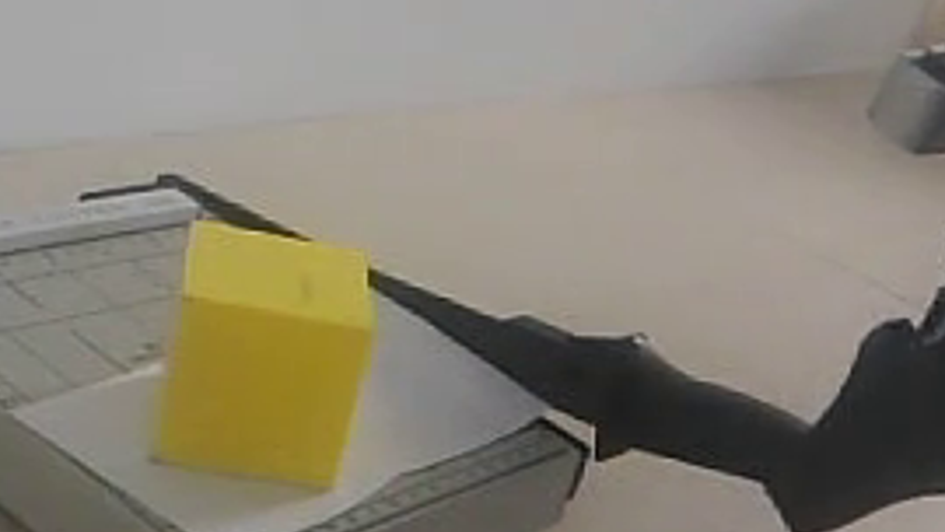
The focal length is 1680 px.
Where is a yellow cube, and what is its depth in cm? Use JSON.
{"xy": [271, 344], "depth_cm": 52.1}
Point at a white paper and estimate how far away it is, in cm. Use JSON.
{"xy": [435, 404], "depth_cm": 61.7}
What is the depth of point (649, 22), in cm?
117.3
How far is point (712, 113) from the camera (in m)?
1.190
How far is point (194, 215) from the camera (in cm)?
70.3
